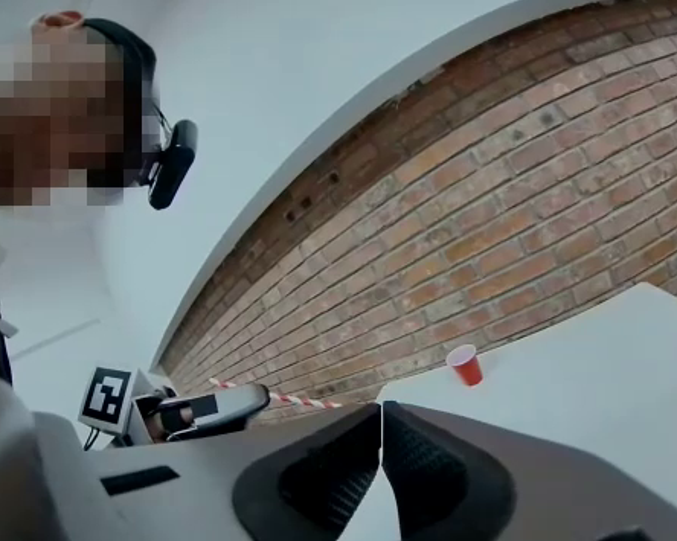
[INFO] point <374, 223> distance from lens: 626 mm.
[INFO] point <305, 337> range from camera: 854 mm.
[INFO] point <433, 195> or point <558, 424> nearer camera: Point <558, 424>.
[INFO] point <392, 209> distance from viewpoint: 593 mm.
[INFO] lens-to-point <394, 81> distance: 433 mm.
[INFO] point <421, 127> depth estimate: 510 mm.
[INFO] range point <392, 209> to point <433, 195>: 114 mm.
